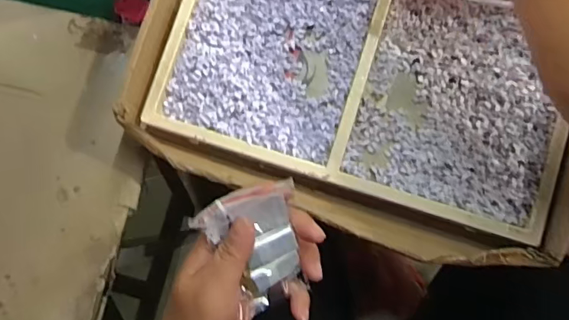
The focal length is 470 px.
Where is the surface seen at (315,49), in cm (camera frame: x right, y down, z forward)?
(2.6, -9.5, 40.6)

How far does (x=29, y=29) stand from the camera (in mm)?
428

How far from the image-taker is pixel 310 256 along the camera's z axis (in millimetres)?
327

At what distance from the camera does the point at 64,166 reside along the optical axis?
0.422m

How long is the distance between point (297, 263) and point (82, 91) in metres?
0.255

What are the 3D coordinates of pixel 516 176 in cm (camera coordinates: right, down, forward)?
(17.7, 1.2, 37.2)

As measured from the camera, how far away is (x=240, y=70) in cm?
38.9

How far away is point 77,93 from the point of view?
42.6 centimetres

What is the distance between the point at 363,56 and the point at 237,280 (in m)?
0.206

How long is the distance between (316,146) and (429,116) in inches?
3.77

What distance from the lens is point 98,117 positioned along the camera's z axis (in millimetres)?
421

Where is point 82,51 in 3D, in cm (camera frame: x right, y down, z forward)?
(-18.7, -10.1, 42.8)

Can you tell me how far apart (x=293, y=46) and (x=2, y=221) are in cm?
30.3

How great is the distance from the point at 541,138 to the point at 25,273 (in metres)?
0.442

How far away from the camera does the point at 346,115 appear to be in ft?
1.254

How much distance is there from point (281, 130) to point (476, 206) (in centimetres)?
16.4

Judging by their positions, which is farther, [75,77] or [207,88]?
[75,77]

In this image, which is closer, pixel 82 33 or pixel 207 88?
pixel 207 88

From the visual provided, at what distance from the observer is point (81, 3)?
506 mm

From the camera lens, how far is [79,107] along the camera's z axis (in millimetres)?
424
